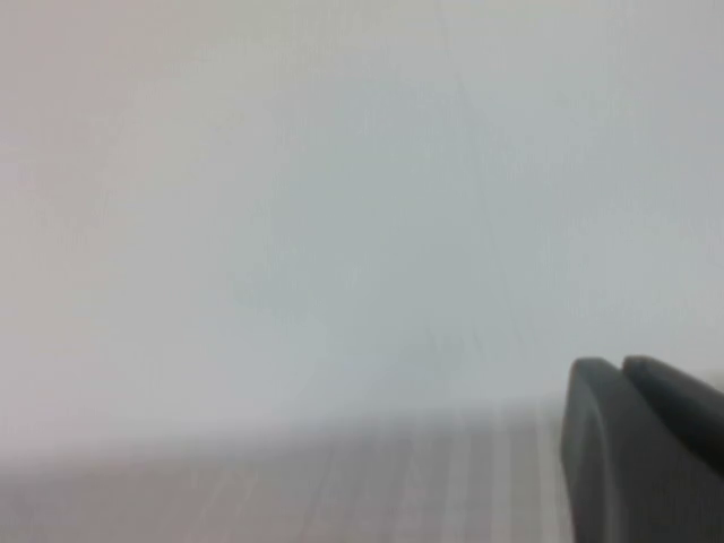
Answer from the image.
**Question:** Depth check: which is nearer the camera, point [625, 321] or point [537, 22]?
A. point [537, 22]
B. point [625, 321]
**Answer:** A

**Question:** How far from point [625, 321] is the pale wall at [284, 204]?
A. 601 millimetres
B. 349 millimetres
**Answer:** B

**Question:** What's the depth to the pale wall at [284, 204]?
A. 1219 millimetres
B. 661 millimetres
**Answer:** B

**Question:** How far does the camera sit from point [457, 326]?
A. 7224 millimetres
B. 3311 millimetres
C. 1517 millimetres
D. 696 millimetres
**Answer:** D

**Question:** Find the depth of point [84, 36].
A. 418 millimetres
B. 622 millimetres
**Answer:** B

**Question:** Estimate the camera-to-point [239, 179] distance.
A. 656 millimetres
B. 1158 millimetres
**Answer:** A

